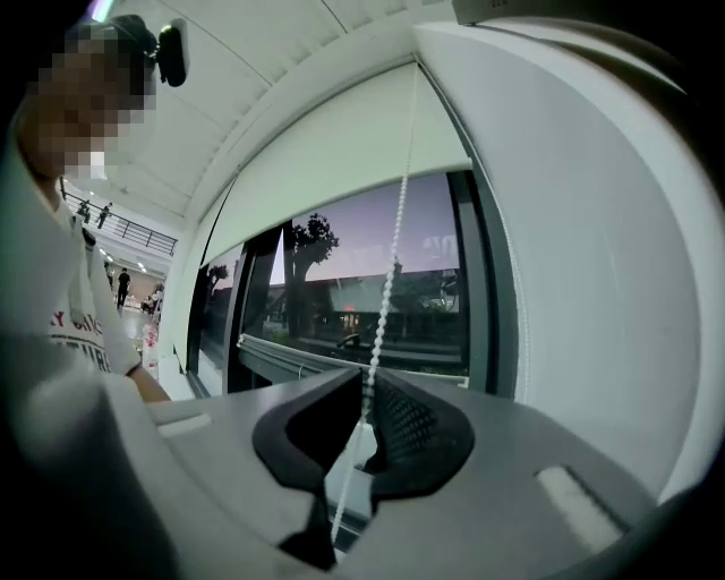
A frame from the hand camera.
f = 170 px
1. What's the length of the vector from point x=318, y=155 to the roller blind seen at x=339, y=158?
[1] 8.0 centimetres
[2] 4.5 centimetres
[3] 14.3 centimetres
[3] 14.3 centimetres
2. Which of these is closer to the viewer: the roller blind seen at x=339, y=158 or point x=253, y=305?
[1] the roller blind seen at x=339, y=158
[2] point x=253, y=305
[1] the roller blind seen at x=339, y=158
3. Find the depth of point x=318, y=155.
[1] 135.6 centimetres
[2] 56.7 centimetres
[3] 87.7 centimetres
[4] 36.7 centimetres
[2] 56.7 centimetres
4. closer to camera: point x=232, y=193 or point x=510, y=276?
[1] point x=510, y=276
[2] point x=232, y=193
[1] point x=510, y=276
